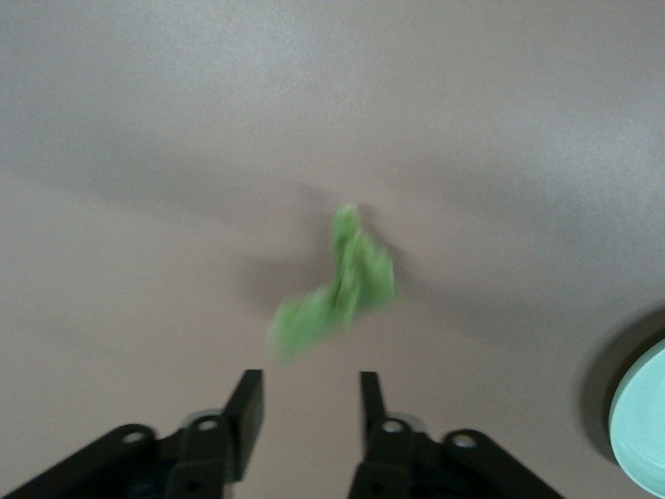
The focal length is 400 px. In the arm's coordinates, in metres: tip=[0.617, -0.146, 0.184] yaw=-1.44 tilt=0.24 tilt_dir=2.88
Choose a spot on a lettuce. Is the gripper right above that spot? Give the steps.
Lettuce: at (342, 282)
Spot straight below the gripper: (342, 265)
Gap right in the image ≈ -0.001 m
Gap up in the image ≈ -0.017 m
Image right, in the arm's axes = (cos(yaw), sin(yaw)) = (cos(-1.44), sin(-1.44)) = (0.130, -0.991)
Image up, in the arm's axes = (-sin(yaw), cos(yaw)) = (0.991, 0.130)
Move = gap right × image right + gap up × image up = -0.001 × (0.130, -0.991) + (-0.017) × (0.991, 0.130) = (-0.017, -0.001) m
Goal = tip + move = (0.617, -0.146) + (-0.017, -0.001) = (0.600, -0.147) m
Length of the move = √((-0.017)² + (-0.001)²) = 0.017 m
Lined up (within 0.02 m)? 0.017 < 0.02, so yes
